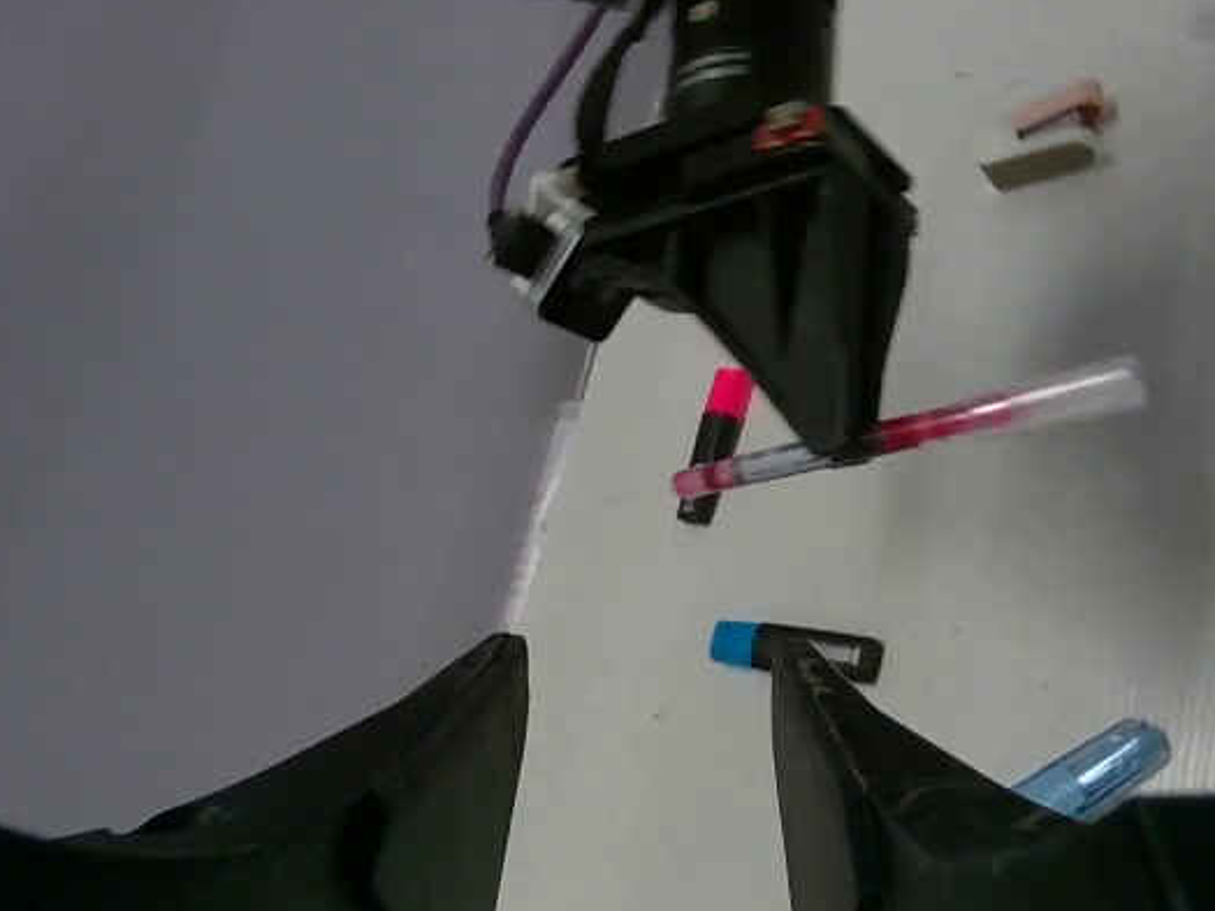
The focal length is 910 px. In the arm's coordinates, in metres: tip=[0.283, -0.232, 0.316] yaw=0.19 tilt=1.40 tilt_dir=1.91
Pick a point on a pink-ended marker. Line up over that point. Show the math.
Pink-ended marker: at (1095, 390)
Where the gripper would land: (1186, 860)
Offset right in the picture ≈ 0.054 m, after correcting for the viewing angle (in raw pixels, the point is left of the landing spot)
Offset up in the picture ≈ 0.082 m
Picture right, in the arm's axes = (cos(yaw), sin(yaw)) = (cos(0.19), sin(0.19)) = (0.982, 0.189)
Picture up, in the arm's axes = (-sin(yaw), cos(yaw)) = (-0.189, 0.982)
Move = offset right * picture right + offset up * picture up = 0.054 * (0.982, 0.189) + 0.082 * (-0.189, 0.982) = (0.038, 0.091) m
Goal = tip + move = (0.283, -0.232) + (0.038, 0.091) = (0.321, -0.141) m
Distance to move = sqrt(0.038^2 + 0.091^2) = 0.099 m
Lined up already (within 0.02 m)? 0.099 >= 0.02, so no
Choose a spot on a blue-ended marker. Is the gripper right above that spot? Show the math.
Blue-ended marker: at (1104, 768)
Where the gripper would land: (1186, 860)
Offset right in the picture ≈ -0.020 m
Offset up in the picture ≈ 0.038 m
Picture right, in the arm's axes = (cos(yaw), sin(yaw)) = (cos(0.19), sin(0.19)) = (0.982, 0.189)
Picture up, in the arm's axes = (-sin(yaw), cos(yaw)) = (-0.189, 0.982)
Move = offset right * picture right + offset up * picture up = -0.020 * (0.982, 0.189) + 0.038 * (-0.189, 0.982) = (-0.027, 0.034) m
Goal = tip + move = (0.283, -0.232) + (-0.027, 0.034) = (0.256, -0.198) m
Distance to move = sqrt((-0.027)^2 + 0.034^2) = 0.043 m
Lined up (within 0.02 m)? 0.043 >= 0.02, so no
